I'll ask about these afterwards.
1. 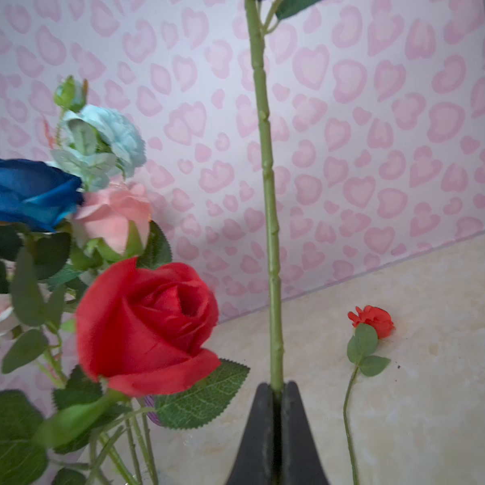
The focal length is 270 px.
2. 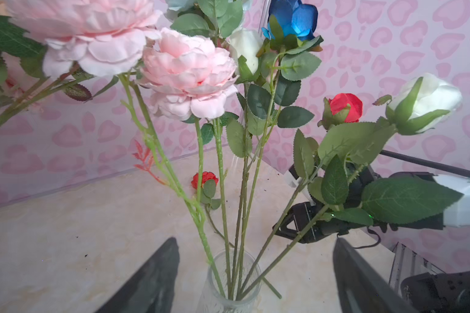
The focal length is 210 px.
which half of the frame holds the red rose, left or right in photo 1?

left

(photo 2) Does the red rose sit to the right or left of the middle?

right

